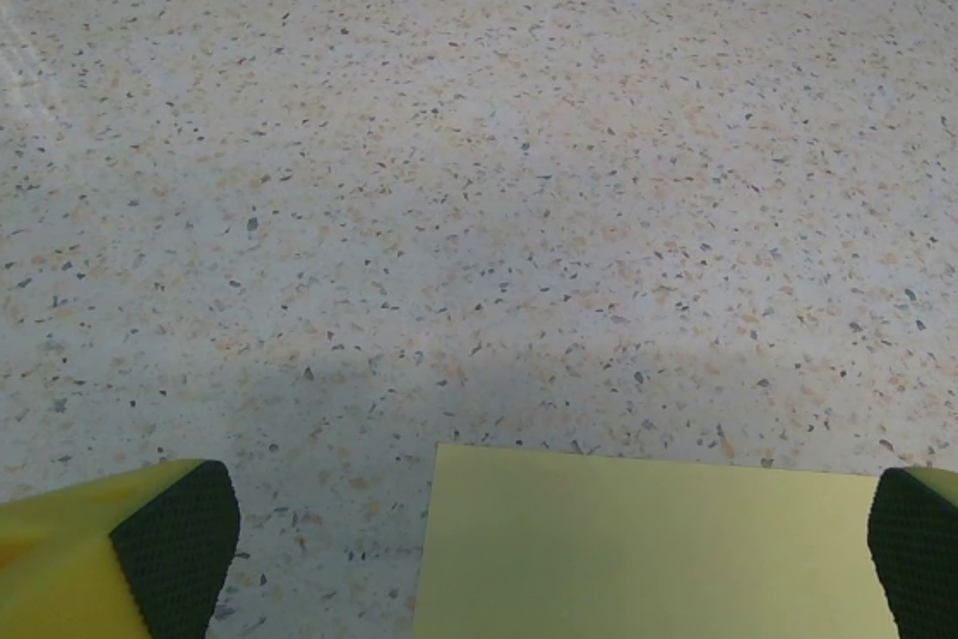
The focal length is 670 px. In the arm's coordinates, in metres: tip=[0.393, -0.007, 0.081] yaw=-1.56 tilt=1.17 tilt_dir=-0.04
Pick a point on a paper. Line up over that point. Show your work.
Paper: at (564, 561)
Spot straight below the gripper: (515, 611)
Error right in the image ≈ 0.011 m
Error up in the image ≈ 0.011 m
Image right, in the arm's axes = (cos(yaw), sin(yaw)) = (cos(-1.56), sin(-1.56)) = (0.011, -1.000)
Image up, in the arm's axes = (-sin(yaw), cos(yaw)) = (1.000, 0.011)
Move = error right × image right + error up × image up = 0.011 × (0.011, -1.000) + 0.011 × (1.000, 0.011) = (0.011, -0.011) m
New position = tip + move = (0.393, -0.007) + (0.011, -0.011) = (0.404, -0.018) m
Length of the move = √(0.011² + (-0.011)²) = 0.016 m
Lined up before moving (within 0.02 m)? 0.016 < 0.02, so yes
